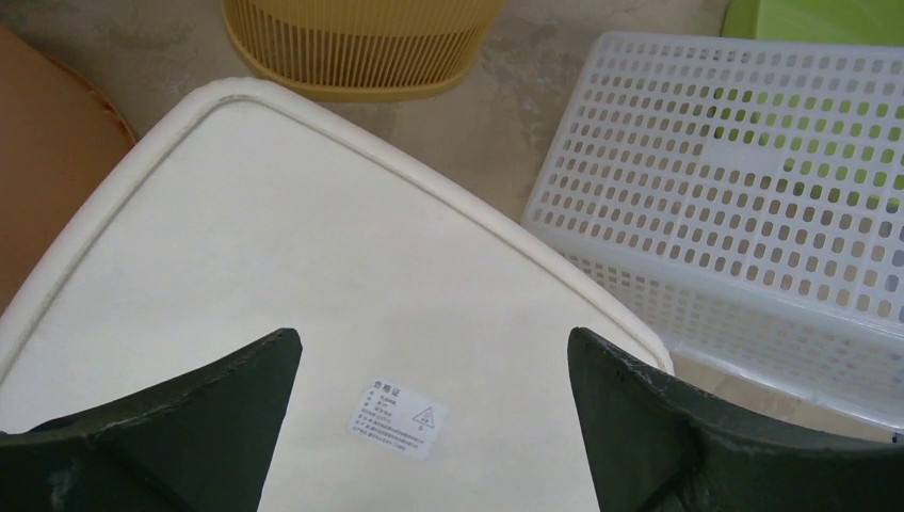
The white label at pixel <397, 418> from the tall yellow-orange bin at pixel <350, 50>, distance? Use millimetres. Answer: 277 millimetres
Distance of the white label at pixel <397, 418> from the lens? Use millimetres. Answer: 243 millimetres
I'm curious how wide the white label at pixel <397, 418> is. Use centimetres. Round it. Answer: 3 centimetres
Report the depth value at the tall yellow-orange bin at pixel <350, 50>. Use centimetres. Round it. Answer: 36 centimetres
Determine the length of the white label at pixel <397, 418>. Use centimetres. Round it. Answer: 5 centimetres
